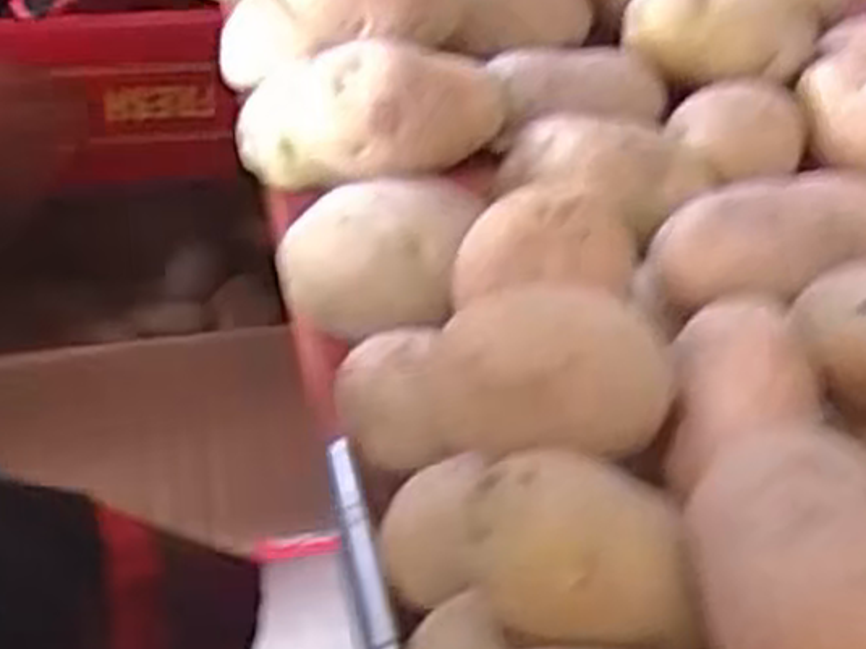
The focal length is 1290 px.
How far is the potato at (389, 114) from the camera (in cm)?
47.9
